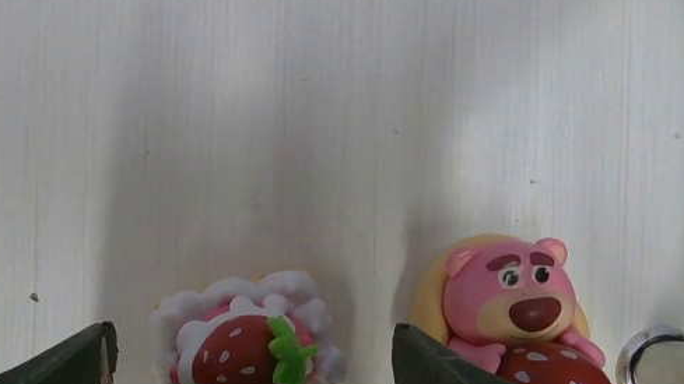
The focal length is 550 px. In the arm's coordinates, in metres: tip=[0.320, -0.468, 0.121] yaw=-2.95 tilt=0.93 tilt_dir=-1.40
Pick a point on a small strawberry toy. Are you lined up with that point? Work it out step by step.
Small strawberry toy: pixel (249, 356)
Spot straight below the gripper: (253, 335)
Error right in the picture ≈ -0.001 m
Error up in the picture ≈ -0.005 m
Picture right, in the arm's axes = (cos(yaw), sin(yaw)) = (cos(-2.95), sin(-2.95)) = (-0.982, -0.190)
Picture up, in the arm's axes = (-sin(yaw), cos(yaw)) = (0.190, -0.982)
Move = error right × picture right + error up × picture up = -0.001 × (-0.982, -0.190) + (-0.005) × (0.190, -0.982) = (0.000, 0.005) m
Target = tip + move = (0.320, -0.468) + (0.000, 0.005) = (0.320, -0.463) m
Distance to move = √(0.000² + 0.005²) = 0.005 m
Lined up (within 0.02 m)? 0.005 < 0.02, so yes
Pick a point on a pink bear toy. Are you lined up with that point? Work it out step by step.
Pink bear toy: pixel (511, 295)
Spot straight below the gripper: (253, 335)
Error right in the picture ≈ 0.070 m
Error up in the picture ≈ 0.010 m
Picture right, in the arm's axes = (cos(yaw), sin(yaw)) = (cos(-2.95), sin(-2.95)) = (-0.982, -0.190)
Picture up, in the arm's axes = (-sin(yaw), cos(yaw)) = (0.190, -0.982)
Move = error right × picture right + error up × picture up = 0.070 × (-0.982, -0.190) + 0.010 × (0.190, -0.982) = (-0.067, -0.023) m
Target = tip + move = (0.320, -0.468) + (-0.067, -0.023) = (0.253, -0.491) m
Distance to move = √((-0.067)² + (-0.023)²) = 0.071 m
Lined up (within 0.02 m)? 0.071 ≥ 0.02, so no
